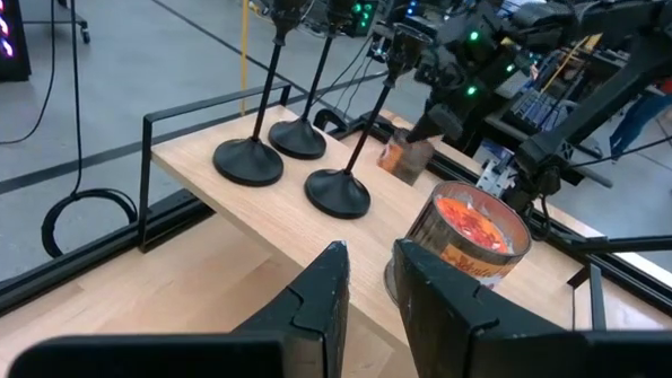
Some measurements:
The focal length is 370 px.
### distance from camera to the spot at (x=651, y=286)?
About 0.68 metres from the camera.

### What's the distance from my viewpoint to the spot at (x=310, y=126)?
About 0.41 metres from the camera.

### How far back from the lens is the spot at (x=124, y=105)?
Close to 2.07 metres.

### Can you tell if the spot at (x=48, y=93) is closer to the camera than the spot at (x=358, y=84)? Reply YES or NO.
YES.

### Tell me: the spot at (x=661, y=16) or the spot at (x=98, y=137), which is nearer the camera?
Going with the spot at (x=661, y=16).

